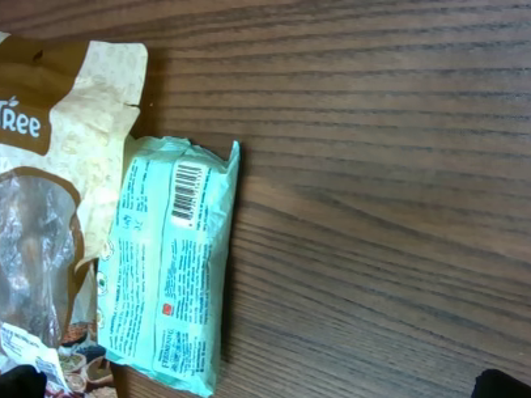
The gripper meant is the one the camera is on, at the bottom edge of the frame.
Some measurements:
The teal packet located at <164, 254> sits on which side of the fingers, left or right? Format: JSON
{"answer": "left"}

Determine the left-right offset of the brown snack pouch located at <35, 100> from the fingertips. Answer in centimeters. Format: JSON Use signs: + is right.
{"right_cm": -11.7}

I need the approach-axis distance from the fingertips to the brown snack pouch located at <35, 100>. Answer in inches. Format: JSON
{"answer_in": 5.7}

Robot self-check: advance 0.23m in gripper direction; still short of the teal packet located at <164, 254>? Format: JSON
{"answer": false}

